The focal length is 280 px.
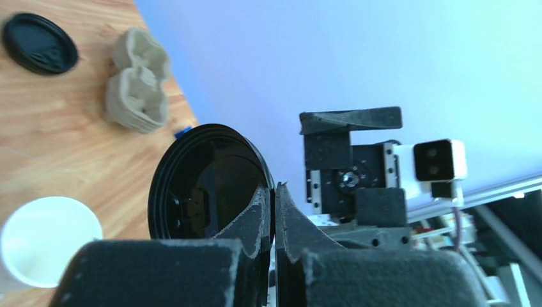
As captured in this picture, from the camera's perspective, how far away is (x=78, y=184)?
42.0 centimetres

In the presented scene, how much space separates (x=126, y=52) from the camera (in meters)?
0.510

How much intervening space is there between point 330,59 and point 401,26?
0.181 metres

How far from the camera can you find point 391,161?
0.967ft

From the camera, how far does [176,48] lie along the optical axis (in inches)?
30.88

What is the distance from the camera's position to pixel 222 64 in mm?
776

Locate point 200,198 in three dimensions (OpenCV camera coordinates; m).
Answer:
(-0.048, 0.027, 0.176)

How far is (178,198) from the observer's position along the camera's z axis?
0.180 metres

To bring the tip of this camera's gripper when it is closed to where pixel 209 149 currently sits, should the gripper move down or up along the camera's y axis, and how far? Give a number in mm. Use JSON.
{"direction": "up", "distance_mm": 21}

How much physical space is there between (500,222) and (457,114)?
372.1cm

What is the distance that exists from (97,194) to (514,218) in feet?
14.604

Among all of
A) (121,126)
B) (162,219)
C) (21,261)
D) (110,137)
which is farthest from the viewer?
(121,126)

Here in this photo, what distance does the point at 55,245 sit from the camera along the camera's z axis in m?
0.281

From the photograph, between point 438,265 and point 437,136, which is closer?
point 438,265

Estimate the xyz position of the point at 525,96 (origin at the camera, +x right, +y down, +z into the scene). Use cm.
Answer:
(60.0, -14.4, 65.8)

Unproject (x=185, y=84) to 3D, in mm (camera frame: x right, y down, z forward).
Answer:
(-269, -211, 815)

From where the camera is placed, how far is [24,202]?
350mm

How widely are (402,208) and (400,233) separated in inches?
1.01

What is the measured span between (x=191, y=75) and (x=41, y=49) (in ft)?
1.327

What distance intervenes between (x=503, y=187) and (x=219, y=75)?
2.737ft

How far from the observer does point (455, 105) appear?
2.283 ft

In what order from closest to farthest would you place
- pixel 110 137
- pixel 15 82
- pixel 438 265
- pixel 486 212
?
1. pixel 438 265
2. pixel 15 82
3. pixel 110 137
4. pixel 486 212

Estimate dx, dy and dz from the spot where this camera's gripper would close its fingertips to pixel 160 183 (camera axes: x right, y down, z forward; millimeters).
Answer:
(-71, 0, 24)

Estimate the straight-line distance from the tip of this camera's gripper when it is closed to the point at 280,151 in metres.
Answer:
0.680

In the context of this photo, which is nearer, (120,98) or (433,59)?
(120,98)

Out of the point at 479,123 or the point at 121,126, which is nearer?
the point at 121,126

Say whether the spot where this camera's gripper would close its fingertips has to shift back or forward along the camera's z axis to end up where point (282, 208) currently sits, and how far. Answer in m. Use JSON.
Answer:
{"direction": "back", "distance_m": 0.044}
